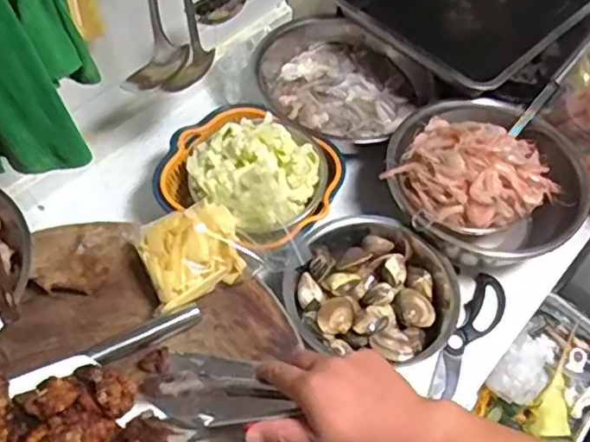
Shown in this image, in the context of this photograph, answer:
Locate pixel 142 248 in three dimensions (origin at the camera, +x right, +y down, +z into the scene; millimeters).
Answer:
(-164, 29, 688)

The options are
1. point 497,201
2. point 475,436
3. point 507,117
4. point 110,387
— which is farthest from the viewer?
point 507,117

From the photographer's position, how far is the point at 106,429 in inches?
23.22

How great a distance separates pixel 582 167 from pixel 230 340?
0.505 meters

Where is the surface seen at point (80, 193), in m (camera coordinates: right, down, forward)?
(-0.295, -0.037, 0.885)

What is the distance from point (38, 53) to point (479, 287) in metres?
0.586

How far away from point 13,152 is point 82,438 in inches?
10.25

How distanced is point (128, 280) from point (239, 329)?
5.46 inches

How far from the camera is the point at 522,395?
0.820 metres

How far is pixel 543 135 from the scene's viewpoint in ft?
2.793

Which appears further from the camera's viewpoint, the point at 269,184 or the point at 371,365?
the point at 269,184

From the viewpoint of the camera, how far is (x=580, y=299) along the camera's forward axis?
236.7 centimetres

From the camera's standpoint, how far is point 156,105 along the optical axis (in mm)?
941

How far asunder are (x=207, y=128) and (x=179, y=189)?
9.5cm

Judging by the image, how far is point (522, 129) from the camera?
0.860m

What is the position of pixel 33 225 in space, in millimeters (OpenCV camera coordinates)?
(-347, 6, 851)

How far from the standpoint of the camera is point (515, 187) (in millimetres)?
741

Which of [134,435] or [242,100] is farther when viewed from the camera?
[242,100]

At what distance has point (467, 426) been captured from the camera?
0.458 meters

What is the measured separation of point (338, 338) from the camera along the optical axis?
737 mm

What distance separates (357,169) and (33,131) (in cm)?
46.3

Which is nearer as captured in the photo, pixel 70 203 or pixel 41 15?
pixel 41 15

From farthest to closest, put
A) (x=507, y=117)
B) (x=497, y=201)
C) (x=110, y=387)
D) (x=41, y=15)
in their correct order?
(x=507, y=117) → (x=497, y=201) → (x=110, y=387) → (x=41, y=15)
